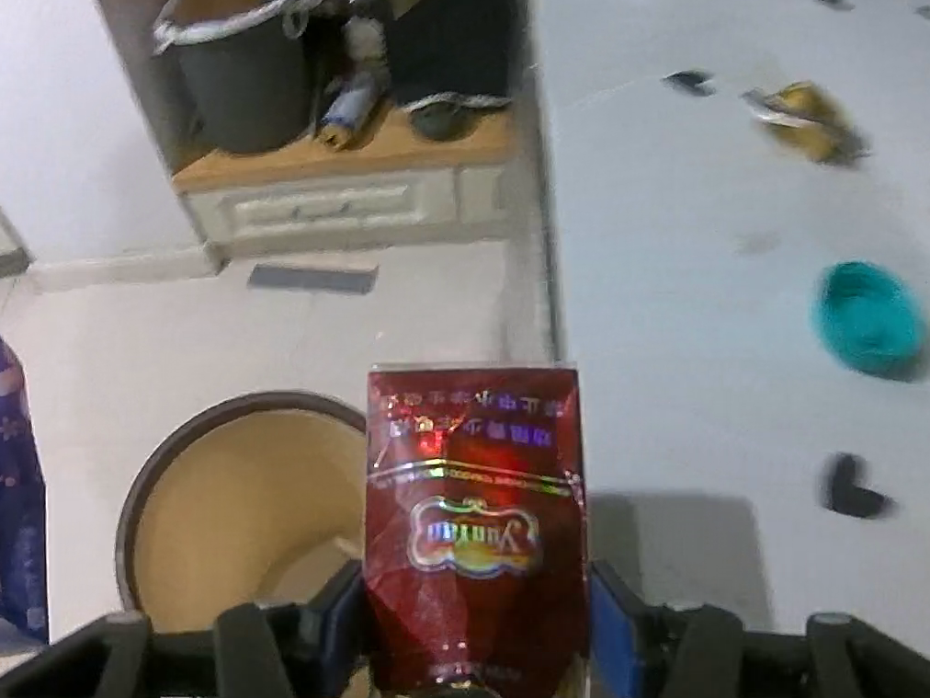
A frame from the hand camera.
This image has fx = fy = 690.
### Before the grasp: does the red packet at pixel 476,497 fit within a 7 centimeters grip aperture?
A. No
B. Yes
B

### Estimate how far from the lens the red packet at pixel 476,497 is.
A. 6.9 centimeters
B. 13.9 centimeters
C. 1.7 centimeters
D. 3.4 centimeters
B

